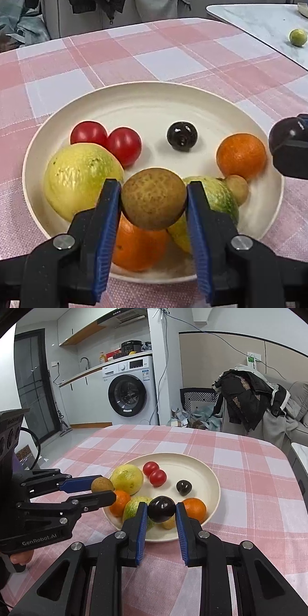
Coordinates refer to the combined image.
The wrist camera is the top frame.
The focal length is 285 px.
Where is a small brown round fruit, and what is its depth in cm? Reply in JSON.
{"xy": [152, 198], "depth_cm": 11.5}
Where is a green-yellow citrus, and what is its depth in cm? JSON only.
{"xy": [218, 195], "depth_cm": 18.0}
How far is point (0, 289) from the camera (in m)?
0.062
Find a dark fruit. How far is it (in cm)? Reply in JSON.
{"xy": [181, 136], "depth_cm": 27.4}
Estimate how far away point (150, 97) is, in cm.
33.2
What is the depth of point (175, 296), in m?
0.174
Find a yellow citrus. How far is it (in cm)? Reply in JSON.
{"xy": [82, 179], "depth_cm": 18.3}
